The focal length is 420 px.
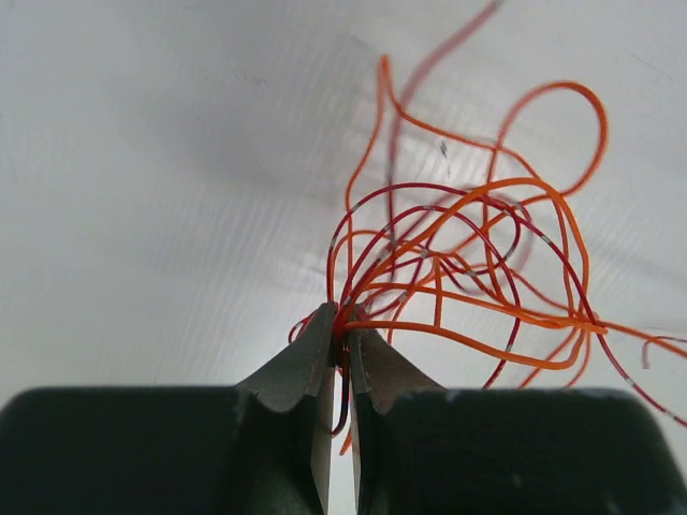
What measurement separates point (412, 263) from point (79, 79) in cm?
16.3

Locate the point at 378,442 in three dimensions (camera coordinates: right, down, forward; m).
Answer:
(0.005, 0.020, 0.049)

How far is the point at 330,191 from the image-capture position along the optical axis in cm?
19.0

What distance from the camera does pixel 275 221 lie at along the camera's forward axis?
196mm

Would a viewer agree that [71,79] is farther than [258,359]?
No

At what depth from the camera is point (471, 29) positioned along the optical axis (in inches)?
6.38

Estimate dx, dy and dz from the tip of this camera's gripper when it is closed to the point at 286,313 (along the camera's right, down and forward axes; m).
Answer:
(-0.022, 0.004, 0.069)

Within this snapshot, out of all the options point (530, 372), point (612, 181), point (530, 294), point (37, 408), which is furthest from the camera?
point (530, 372)

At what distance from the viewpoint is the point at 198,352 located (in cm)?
22.9

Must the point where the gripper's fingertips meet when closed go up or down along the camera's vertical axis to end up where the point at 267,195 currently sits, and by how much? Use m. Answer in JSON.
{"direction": "up", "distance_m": 0.052}

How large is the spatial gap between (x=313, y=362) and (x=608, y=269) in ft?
0.62

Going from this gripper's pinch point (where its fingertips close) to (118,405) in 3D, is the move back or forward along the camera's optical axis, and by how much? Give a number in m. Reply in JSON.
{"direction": "back", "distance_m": 0.116}

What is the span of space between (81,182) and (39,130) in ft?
0.08

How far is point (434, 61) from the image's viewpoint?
167 mm

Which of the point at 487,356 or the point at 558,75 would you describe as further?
the point at 487,356

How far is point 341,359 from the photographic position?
120mm

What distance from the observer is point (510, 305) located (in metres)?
0.21

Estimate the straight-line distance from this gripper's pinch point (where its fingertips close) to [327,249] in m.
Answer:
0.06

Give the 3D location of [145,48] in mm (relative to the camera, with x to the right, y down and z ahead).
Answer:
(-74, -90, 165)

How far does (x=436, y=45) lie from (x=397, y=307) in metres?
0.12

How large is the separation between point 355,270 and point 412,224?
0.115ft

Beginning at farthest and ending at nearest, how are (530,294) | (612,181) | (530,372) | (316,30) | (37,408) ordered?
(530,372) > (530,294) > (612,181) > (316,30) > (37,408)

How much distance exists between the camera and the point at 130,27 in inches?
6.37

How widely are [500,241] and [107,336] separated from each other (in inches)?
8.19

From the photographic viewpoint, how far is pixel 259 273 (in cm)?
20.8

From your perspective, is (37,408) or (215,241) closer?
(37,408)

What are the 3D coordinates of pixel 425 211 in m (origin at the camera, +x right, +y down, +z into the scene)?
(0.044, -0.028, 0.194)
